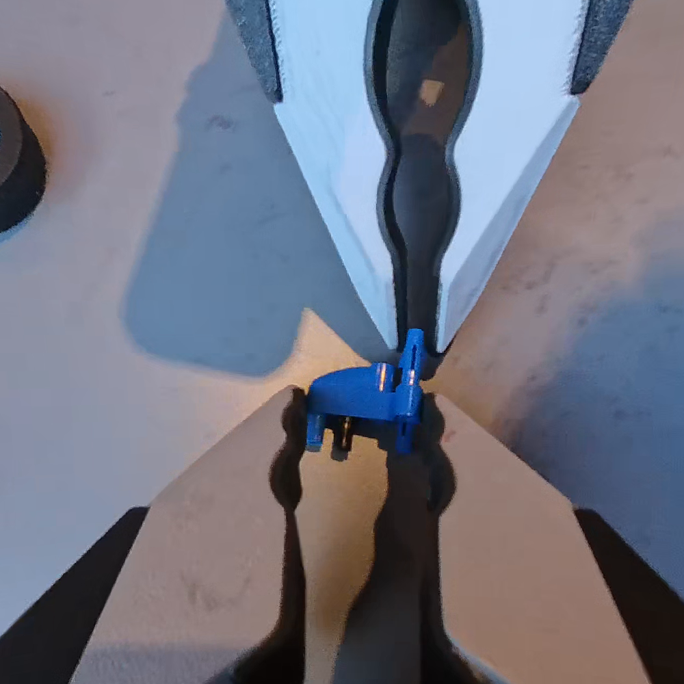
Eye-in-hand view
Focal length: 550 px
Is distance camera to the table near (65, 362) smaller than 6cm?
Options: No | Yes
No
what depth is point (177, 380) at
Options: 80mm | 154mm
154mm
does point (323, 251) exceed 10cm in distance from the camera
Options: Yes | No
Yes
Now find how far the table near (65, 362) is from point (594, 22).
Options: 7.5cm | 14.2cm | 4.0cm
14.2cm
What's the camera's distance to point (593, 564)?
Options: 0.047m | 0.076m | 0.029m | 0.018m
0.076m
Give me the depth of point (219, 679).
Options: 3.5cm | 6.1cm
6.1cm
